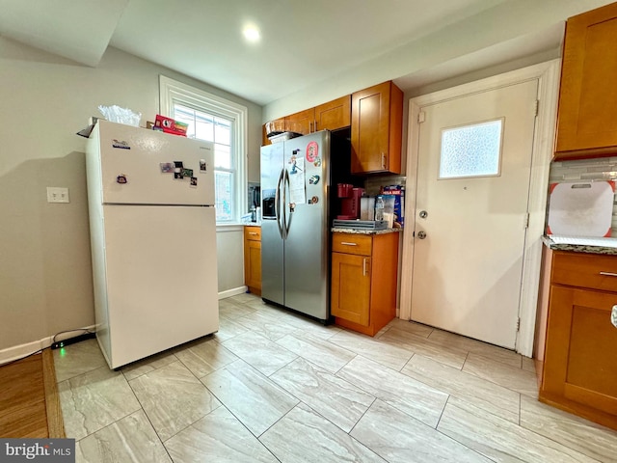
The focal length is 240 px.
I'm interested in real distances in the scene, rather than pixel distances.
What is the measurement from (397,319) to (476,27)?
2.46m

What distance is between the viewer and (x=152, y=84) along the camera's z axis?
2342 mm

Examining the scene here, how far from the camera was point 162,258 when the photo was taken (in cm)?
174

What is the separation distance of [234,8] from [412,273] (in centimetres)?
258

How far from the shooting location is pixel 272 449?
109cm

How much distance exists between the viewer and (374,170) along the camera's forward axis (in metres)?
2.20

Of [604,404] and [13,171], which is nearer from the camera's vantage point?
[604,404]

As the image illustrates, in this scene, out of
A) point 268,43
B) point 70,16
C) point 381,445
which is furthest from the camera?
point 268,43

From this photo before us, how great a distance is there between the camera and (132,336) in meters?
1.63

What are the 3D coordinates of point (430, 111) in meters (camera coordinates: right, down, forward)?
(1.11, -1.09, 2.20)

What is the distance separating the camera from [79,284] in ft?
6.57

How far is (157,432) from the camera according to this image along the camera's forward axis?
1.17 metres

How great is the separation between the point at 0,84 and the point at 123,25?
92 cm

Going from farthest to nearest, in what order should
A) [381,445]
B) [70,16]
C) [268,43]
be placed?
1. [268,43]
2. [70,16]
3. [381,445]

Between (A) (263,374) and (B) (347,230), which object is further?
(B) (347,230)

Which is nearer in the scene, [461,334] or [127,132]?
[127,132]

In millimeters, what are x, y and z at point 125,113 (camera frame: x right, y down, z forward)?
(-1303, -842, 1722)

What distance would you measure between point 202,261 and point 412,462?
1.77m

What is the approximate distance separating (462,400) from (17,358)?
3006 mm

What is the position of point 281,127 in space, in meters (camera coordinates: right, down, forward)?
(-0.32, -1.22, 2.84)

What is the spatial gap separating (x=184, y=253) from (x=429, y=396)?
1901 millimetres

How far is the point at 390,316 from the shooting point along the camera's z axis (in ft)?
7.95

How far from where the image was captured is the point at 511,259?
189 cm
